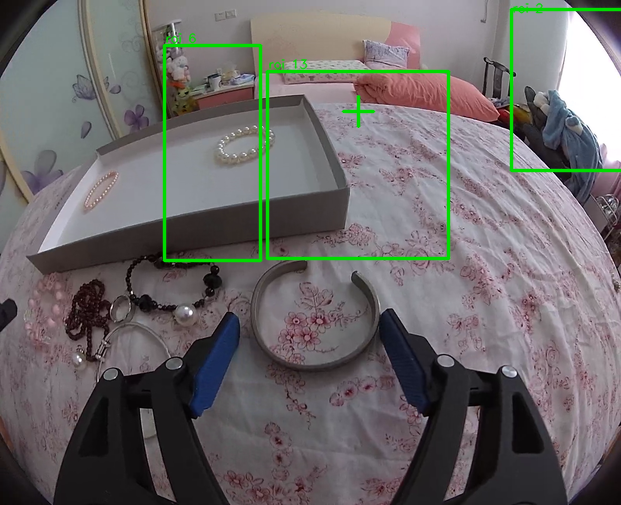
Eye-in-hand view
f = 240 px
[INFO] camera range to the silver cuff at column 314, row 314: 12 cm
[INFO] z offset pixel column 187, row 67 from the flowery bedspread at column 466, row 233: 117 cm
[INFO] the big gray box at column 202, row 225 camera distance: 13 cm
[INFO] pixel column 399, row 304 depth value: 13 cm
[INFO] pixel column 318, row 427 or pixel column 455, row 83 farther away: pixel column 455, row 83
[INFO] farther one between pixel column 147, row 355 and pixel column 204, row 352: pixel column 147, row 355
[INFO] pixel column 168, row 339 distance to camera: 11 cm
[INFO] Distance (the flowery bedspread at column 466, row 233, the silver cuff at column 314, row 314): 13 cm
